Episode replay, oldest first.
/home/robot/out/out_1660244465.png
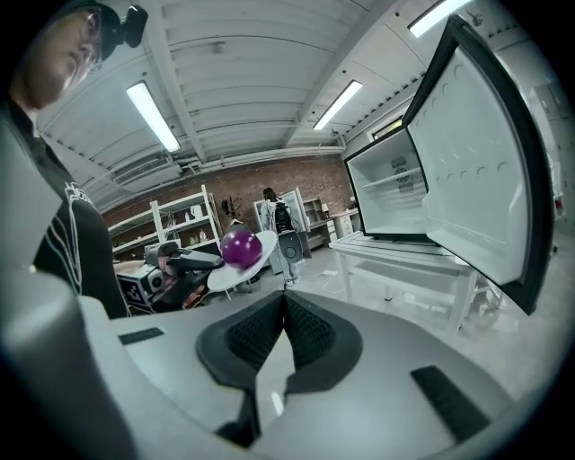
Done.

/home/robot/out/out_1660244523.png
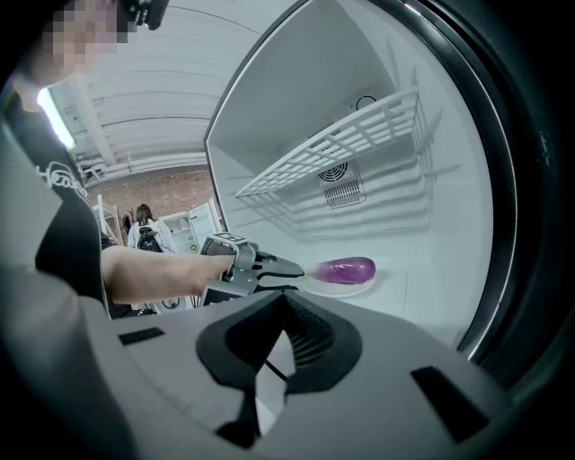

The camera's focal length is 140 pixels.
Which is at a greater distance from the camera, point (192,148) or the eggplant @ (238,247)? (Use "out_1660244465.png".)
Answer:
point (192,148)
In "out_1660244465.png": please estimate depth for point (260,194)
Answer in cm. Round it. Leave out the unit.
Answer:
319
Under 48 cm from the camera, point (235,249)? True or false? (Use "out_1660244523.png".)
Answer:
true
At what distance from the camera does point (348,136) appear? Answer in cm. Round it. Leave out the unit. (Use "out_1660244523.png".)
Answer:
15
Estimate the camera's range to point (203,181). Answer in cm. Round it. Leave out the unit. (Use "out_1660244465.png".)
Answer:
279
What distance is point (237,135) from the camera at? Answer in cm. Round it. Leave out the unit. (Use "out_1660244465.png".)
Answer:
242
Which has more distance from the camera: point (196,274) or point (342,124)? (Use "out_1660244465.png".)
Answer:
point (342,124)
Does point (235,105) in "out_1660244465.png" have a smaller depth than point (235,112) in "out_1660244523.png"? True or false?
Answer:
false
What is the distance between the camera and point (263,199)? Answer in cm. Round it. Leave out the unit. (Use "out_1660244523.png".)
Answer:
37
